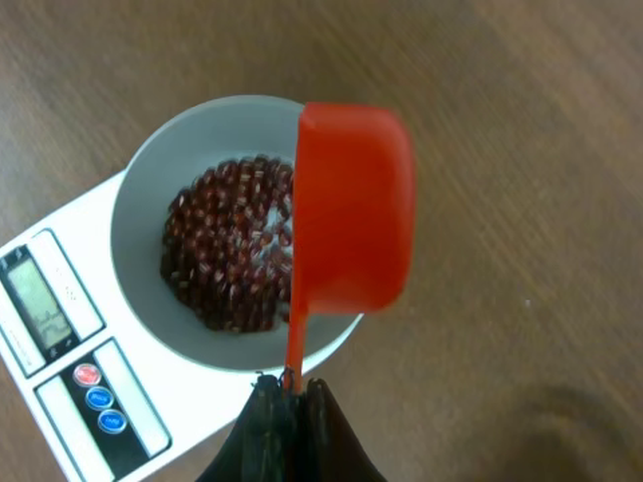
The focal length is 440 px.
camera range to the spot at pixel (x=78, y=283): 9.3 in
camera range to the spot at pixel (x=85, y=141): 10.7 in
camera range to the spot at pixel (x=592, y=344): 10.9 in
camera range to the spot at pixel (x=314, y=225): 3.8 in
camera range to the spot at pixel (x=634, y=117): 12.0 in
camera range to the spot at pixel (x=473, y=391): 10.5 in
